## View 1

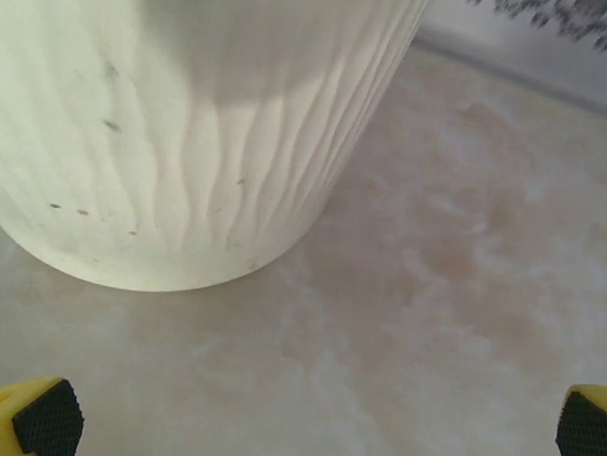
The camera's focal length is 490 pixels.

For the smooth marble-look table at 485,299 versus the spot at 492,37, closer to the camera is the smooth marble-look table at 485,299.
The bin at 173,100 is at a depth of 13.7 centimeters.
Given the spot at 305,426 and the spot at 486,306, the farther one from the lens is the spot at 486,306.
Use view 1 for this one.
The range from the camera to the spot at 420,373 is 26.4 centimeters.
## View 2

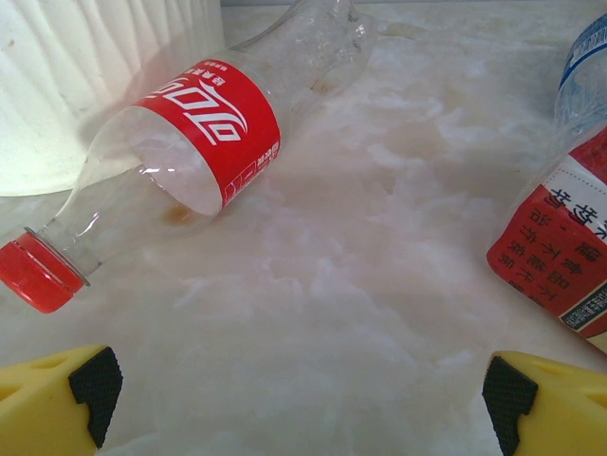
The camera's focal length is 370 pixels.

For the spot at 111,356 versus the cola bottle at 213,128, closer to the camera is the spot at 111,356.
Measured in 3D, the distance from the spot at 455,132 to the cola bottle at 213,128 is 15.6 centimeters.
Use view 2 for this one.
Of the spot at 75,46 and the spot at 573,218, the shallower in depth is the spot at 573,218.
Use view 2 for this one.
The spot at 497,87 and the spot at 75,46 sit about 26.1 centimeters from each other.
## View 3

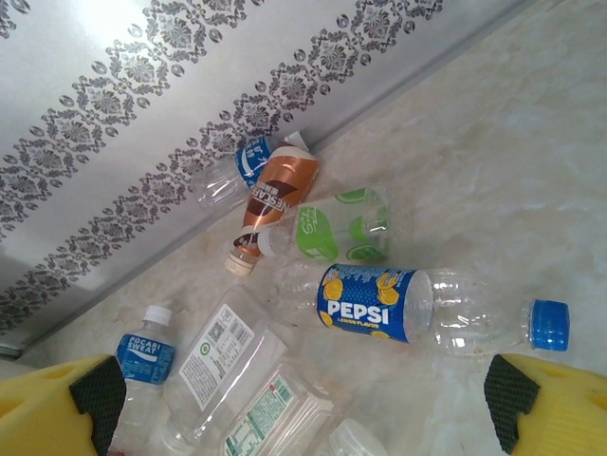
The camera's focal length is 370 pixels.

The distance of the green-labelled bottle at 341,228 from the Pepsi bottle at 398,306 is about 9.3 centimeters.
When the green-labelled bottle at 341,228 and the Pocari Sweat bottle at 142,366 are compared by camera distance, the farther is the Pocari Sweat bottle.
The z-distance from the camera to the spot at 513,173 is 32.3 centimeters.
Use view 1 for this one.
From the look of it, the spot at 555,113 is 41.3 centimeters from the camera.
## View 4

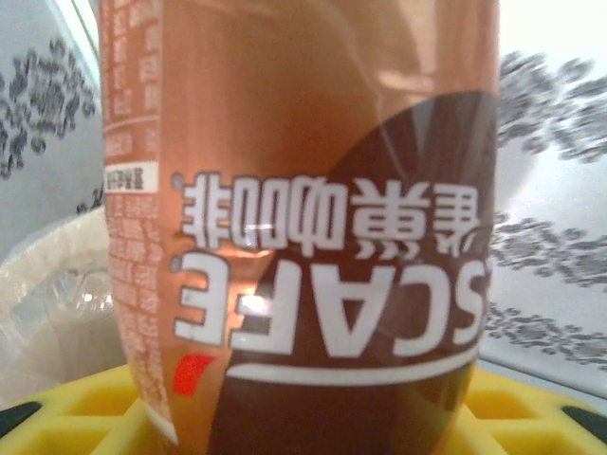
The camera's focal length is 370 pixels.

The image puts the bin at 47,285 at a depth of 25.3 centimeters.
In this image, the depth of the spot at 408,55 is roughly 5.3 centimeters.
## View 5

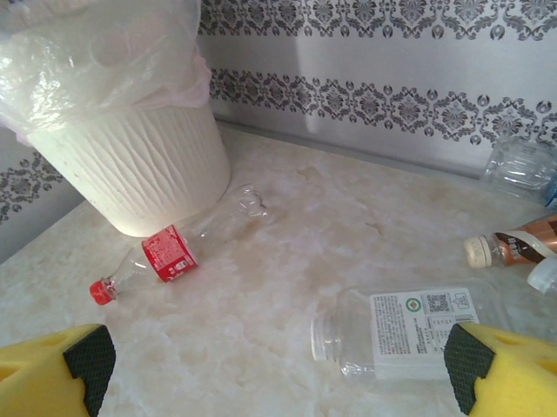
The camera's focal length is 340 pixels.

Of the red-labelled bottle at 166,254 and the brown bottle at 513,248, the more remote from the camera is the red-labelled bottle.
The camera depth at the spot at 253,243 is 46.4 centimeters.
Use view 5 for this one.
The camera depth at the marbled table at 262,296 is 40.3 centimeters.
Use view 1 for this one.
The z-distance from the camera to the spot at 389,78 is 19.5 centimeters.
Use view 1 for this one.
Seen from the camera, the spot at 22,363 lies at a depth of 23.0 centimeters.
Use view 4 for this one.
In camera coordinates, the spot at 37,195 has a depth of 32.4 centimeters.
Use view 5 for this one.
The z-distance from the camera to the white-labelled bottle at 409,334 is 28.4 centimeters.
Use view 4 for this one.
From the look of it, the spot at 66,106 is 32.8 centimeters from the camera.
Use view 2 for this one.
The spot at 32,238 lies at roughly 13.1 centimeters from the camera.
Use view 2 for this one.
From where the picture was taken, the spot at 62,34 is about 15.4 centimeters away.
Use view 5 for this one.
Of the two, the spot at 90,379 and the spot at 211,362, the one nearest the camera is the spot at 90,379.
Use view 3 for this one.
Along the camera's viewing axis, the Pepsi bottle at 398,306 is 26.6 centimeters out.
